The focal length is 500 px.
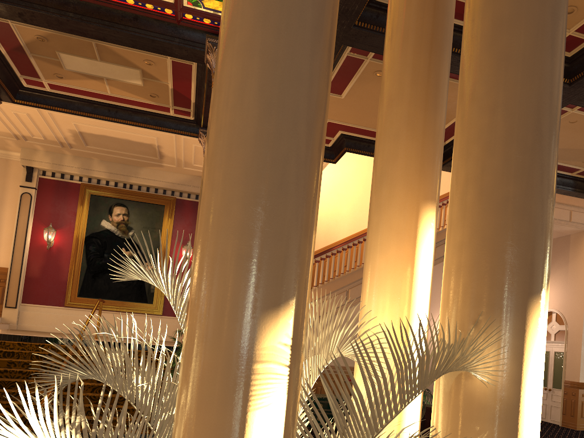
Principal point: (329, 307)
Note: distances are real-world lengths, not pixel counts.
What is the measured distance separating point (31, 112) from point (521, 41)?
39.7ft

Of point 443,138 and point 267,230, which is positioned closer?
point 267,230

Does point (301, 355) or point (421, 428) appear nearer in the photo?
point (301, 355)

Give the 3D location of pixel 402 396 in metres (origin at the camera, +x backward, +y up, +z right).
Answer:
(-1.64, -0.29, 0.24)

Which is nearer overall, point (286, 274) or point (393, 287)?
point (286, 274)

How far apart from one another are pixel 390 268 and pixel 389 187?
0.40 m

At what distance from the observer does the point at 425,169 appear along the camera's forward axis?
7.84 feet

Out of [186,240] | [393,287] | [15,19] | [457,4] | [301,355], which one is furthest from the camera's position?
[186,240]

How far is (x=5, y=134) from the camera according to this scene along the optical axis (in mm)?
12259

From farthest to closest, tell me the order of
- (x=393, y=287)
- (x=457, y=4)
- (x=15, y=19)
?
(x=15, y=19), (x=457, y=4), (x=393, y=287)

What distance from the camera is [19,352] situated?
9328mm

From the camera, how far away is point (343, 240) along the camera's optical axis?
16133 millimetres

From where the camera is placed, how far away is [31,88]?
9.34m

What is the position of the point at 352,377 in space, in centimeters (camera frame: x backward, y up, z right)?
(-168, -24, 8)

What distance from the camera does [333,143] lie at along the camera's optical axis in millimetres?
10778

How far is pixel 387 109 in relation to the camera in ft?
8.08

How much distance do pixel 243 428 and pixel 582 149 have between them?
35.6ft

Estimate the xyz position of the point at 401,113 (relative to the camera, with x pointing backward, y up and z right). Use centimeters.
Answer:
(-241, 94, 33)

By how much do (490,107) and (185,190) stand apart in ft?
45.1

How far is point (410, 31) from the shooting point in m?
2.44

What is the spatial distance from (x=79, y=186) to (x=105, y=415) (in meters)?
14.1

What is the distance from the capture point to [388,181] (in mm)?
2403

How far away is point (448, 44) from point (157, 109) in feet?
28.9
